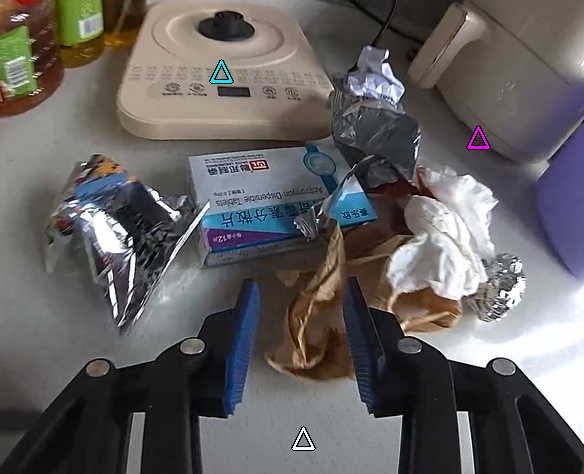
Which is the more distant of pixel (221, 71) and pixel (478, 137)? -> pixel (478, 137)
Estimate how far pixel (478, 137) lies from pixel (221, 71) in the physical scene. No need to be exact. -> about 31 cm
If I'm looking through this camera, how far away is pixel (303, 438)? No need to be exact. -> about 14 cm
